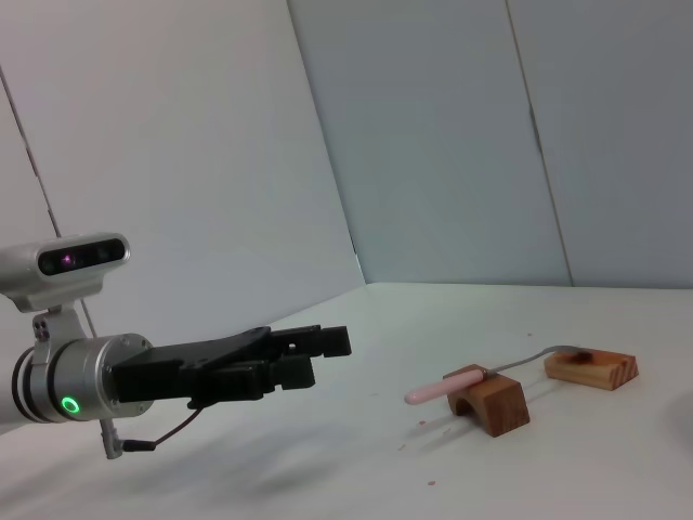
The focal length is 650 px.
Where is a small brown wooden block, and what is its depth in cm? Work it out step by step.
Location: (496, 400)
Edge pixels: (480, 383), (500, 434)
Apparent size = √((500 − 480)² + (434 − 383)²) = 55 px
Actual size ≈ 3.5 cm
Distance from the camera = focal length × actual size / apparent size = 650 × 3.5 / 55 = 41.4 cm
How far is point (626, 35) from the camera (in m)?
0.57
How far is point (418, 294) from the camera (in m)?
0.89
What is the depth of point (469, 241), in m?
0.83
